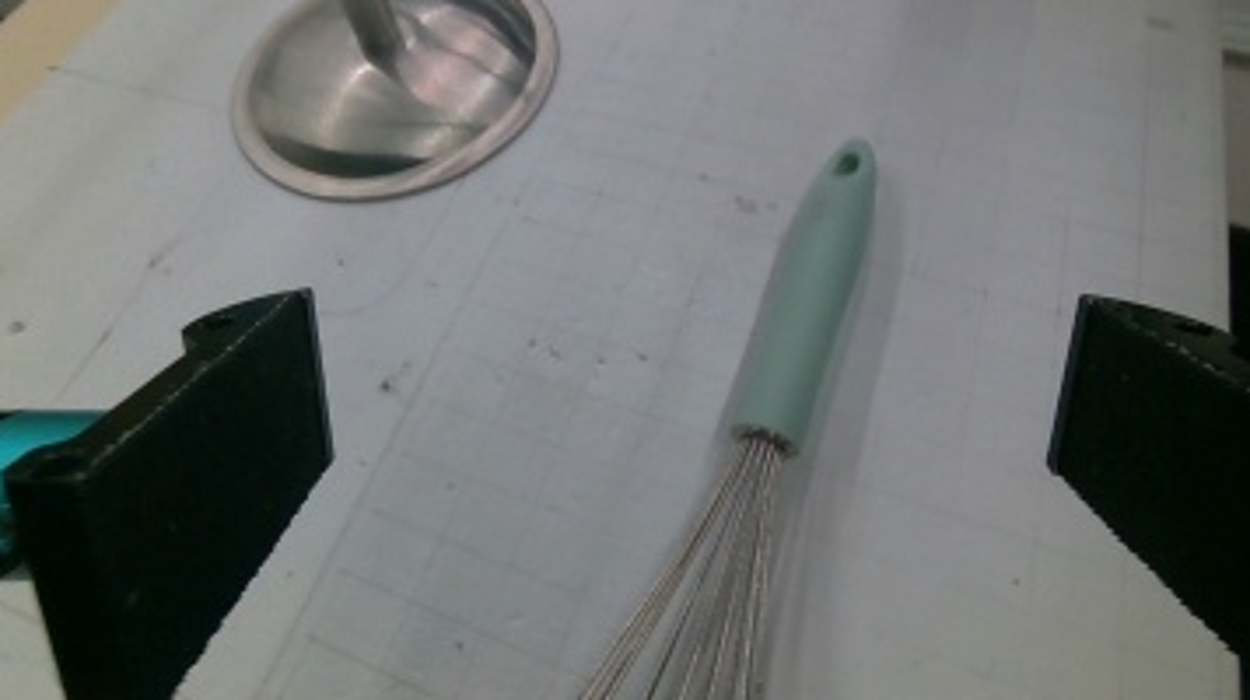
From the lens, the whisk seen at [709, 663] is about 21 centimeters away.
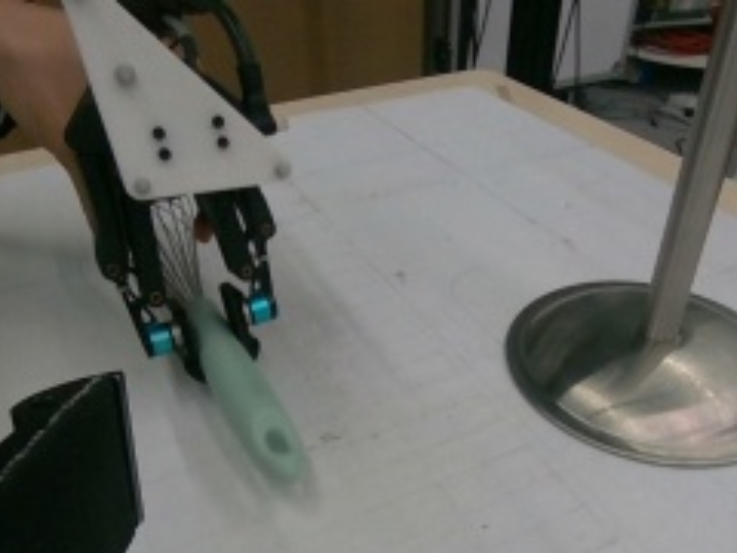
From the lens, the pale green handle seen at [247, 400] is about 29 centimeters away.
